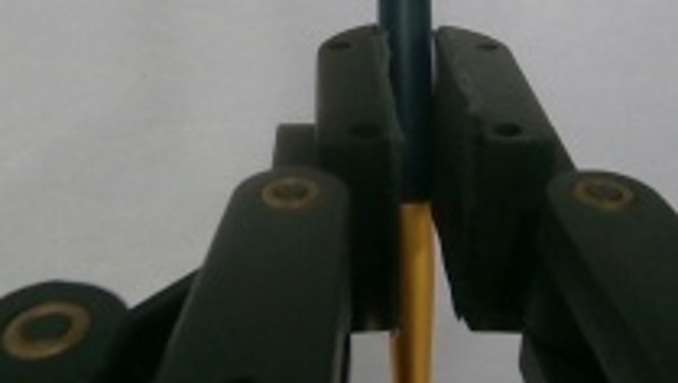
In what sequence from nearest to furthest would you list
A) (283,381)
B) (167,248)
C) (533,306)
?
1. (283,381)
2. (533,306)
3. (167,248)

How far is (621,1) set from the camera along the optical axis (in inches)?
6.55

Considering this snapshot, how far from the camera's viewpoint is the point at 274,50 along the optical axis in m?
0.16

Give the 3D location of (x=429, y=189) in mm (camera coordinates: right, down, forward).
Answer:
(13, 0, 97)

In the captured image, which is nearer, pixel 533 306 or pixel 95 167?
pixel 533 306

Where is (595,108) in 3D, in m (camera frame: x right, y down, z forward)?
(0.061, -0.020, 0.163)

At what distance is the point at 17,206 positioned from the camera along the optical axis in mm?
153

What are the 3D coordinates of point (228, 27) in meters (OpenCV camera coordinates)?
(-0.025, -0.037, 0.159)

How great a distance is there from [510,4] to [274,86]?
59 mm

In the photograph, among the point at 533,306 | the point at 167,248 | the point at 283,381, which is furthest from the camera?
the point at 167,248

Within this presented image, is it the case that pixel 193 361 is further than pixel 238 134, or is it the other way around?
pixel 238 134

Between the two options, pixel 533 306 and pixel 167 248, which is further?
pixel 167 248

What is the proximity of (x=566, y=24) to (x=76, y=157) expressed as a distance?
0.12 meters

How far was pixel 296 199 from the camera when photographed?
0.08 m

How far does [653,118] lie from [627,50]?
0.02m

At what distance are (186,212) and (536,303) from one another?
9.3 cm

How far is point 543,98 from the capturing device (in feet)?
0.53

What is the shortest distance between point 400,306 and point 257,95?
8.4cm

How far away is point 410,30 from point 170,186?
0.08 m

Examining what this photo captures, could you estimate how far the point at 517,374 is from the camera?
0.16 m

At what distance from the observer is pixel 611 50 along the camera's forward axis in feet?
0.54

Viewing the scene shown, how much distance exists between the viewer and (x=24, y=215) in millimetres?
153

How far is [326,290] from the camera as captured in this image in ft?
0.21
